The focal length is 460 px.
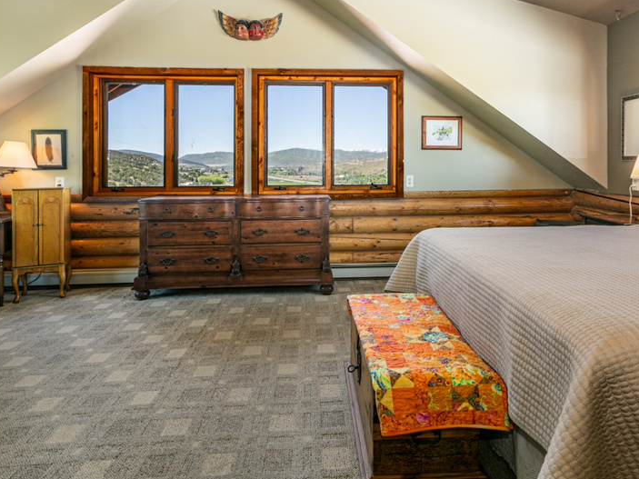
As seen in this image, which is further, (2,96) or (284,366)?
(2,96)

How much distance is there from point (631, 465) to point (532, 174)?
4.62m

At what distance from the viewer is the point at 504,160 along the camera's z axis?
514 cm

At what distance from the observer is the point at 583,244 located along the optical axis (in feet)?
8.18

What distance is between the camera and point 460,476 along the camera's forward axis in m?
1.71

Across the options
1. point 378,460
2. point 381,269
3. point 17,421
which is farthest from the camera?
point 381,269

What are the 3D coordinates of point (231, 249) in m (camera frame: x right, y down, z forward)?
(-0.82, 0.09, 4.48)

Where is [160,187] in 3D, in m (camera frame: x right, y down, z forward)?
(-1.69, -0.57, 5.10)

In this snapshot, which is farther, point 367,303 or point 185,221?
point 185,221

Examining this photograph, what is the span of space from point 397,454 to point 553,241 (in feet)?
5.19

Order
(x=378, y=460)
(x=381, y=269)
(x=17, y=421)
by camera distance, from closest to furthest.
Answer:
1. (x=378, y=460)
2. (x=17, y=421)
3. (x=381, y=269)

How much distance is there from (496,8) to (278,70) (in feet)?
7.57

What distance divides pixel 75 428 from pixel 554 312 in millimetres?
2090

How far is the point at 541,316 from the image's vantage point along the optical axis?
4.49 ft

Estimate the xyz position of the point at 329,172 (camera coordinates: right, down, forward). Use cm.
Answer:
(12, -76, 514)

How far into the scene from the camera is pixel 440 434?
1.66m

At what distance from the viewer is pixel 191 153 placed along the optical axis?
200 inches

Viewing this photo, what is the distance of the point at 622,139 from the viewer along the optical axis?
4405 mm

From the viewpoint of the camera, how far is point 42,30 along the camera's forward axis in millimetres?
4153

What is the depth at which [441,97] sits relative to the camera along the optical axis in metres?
5.01

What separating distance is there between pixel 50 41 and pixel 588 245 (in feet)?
15.0

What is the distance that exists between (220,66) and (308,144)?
4.04 ft
